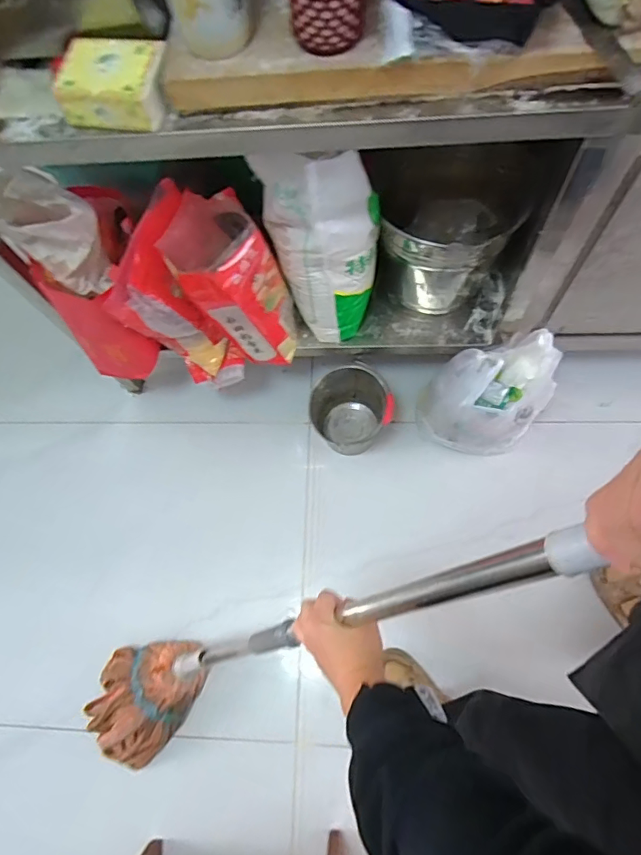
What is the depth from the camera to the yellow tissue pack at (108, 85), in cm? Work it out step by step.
Edges: (52, 86), (160, 86)
Physical size across the line of sight ≈ 13.6 cm
Size in the image = 160 - 52 = 108 px
Focal length ≈ 490 px
Depth = focal length · physical size / size in the image = 490 · 13.6 / 108 = 61.7 cm
